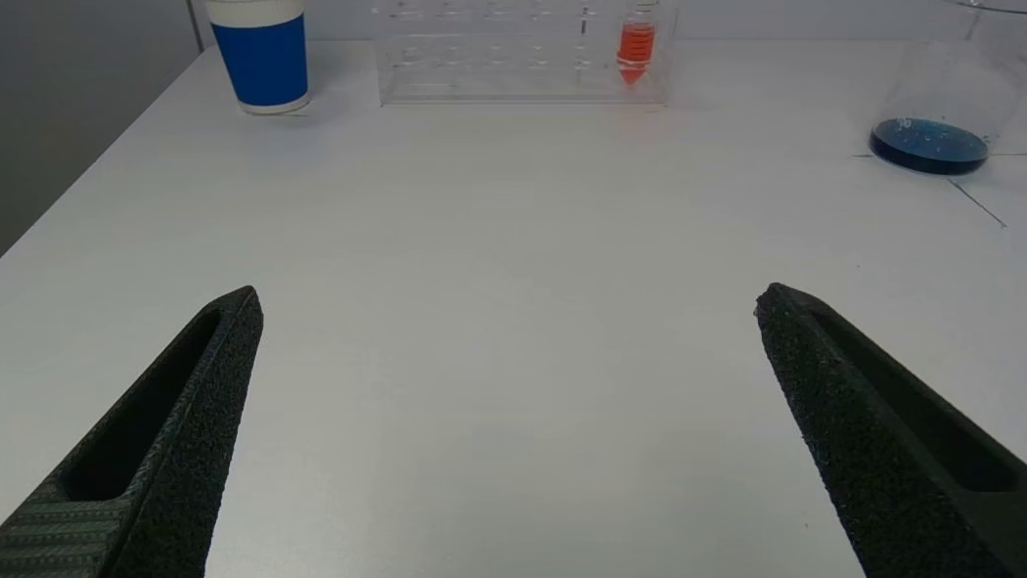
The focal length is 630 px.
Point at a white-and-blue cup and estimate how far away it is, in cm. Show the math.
Position in the image: (256, 7)
Opposite edges: (219, 46), (304, 41)
Apparent size = √((304 − 219)² + (46 − 41)²) = 85 px
Physical size ≈ 6.4 cm
Depth = focal length × physical size / apparent size = 630 × 6.4 / 85 = 47.4 cm
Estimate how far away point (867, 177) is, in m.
0.43
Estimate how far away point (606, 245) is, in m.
0.37
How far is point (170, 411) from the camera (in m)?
0.09
